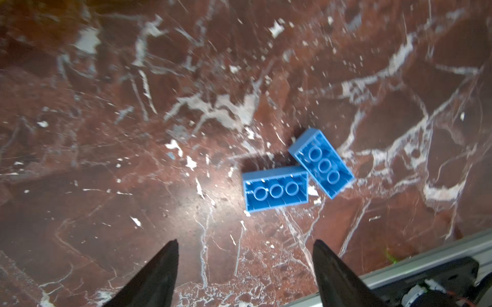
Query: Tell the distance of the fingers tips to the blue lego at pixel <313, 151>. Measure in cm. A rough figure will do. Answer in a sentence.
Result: It's 11cm.
